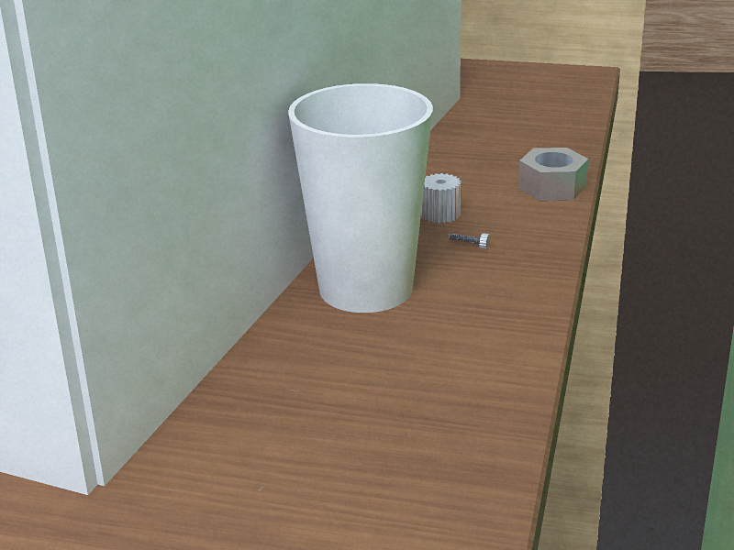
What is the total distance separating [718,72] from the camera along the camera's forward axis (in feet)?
11.296

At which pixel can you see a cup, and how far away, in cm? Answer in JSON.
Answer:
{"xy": [362, 189], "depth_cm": 60.6}

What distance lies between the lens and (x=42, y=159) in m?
0.452

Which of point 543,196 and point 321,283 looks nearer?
point 321,283

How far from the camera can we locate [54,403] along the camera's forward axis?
0.503 m

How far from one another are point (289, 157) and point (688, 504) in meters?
1.341

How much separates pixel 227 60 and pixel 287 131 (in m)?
0.083

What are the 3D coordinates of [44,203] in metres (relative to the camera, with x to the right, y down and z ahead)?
(-0.124, -0.028, 0.458)

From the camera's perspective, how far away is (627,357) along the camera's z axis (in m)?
2.166

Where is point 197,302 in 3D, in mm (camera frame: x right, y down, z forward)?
(-82, 14, 581)

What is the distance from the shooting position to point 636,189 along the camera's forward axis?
109.49 inches

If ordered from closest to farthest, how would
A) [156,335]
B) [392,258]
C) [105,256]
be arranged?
[105,256]
[156,335]
[392,258]

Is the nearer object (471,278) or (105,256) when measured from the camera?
(105,256)

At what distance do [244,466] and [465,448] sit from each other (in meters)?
0.101

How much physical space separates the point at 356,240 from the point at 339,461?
0.438 ft

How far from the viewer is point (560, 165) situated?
787 millimetres

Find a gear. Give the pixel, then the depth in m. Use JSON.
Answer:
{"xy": [441, 198], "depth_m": 0.736}

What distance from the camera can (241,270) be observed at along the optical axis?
62.0 cm

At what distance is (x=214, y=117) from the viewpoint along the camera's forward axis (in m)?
0.566
